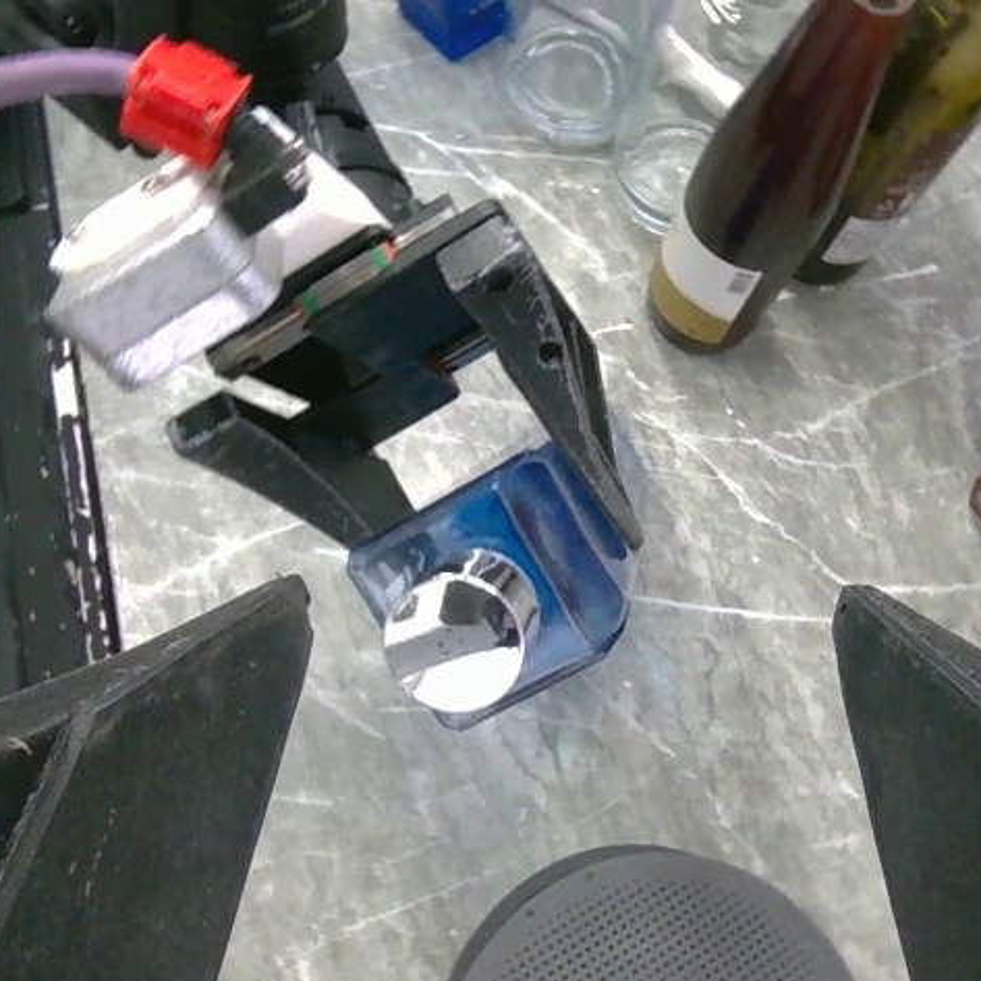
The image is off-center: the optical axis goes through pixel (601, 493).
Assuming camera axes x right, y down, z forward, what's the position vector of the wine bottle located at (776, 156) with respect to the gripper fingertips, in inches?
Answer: (3.3, -6.7, 10.0)
